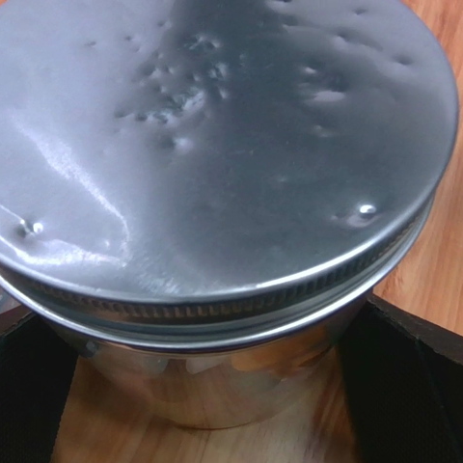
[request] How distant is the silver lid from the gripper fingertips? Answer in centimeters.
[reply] Looks like 9.5 centimeters.
